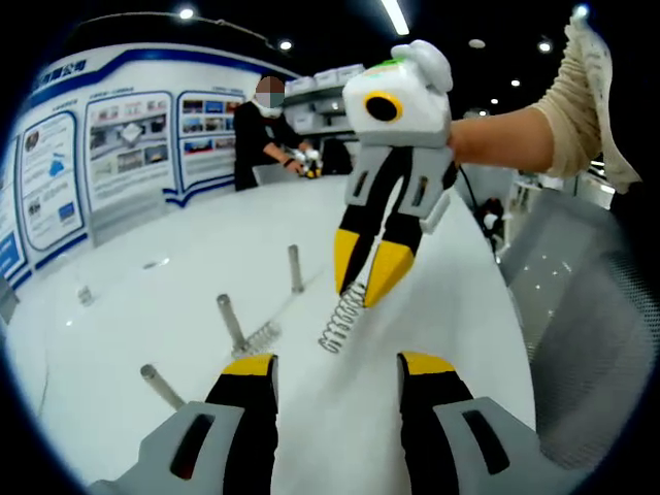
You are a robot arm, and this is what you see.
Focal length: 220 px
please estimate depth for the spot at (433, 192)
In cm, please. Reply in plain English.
From the lens, the spot at (433, 192) is about 13.5 centimetres away.
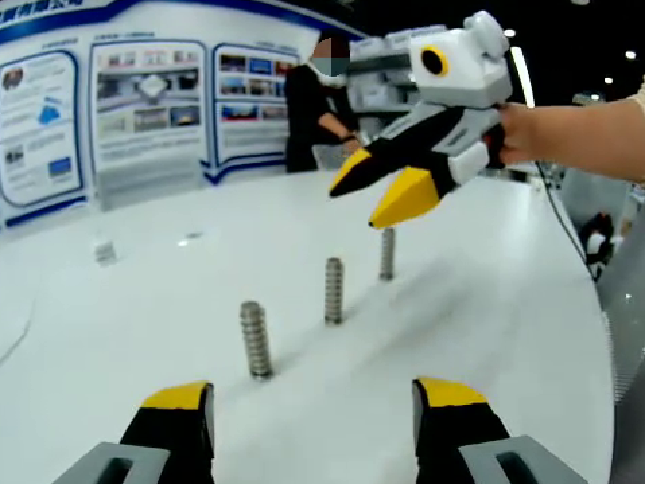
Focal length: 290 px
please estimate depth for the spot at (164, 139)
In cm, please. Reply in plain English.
From the lens, the spot at (164, 139) is about 178.2 centimetres away.
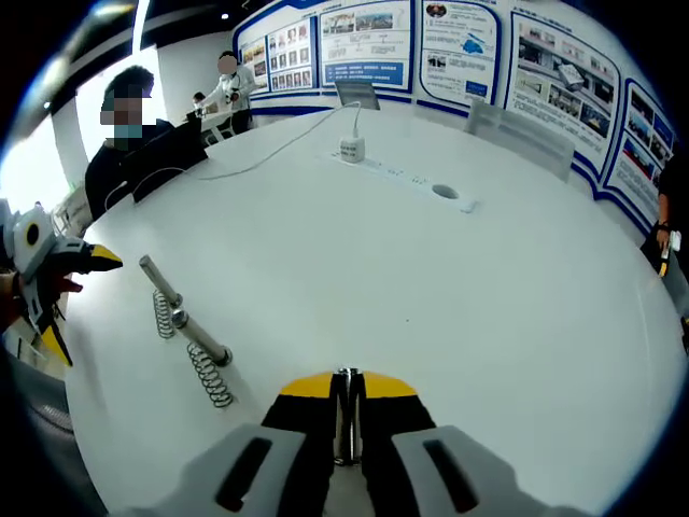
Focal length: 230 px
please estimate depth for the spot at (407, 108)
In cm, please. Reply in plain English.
From the lens, the spot at (407, 108) is about 167.8 centimetres away.
